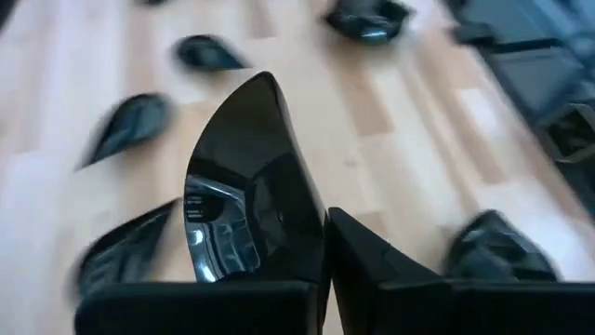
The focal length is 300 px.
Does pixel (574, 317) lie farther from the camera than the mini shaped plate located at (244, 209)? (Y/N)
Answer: N
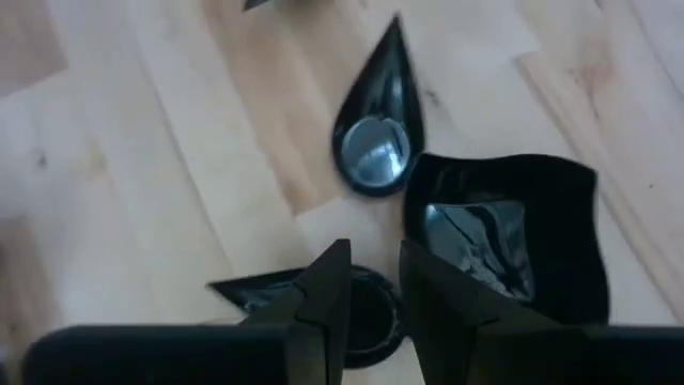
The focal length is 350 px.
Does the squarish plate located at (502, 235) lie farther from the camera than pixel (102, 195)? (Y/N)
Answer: N
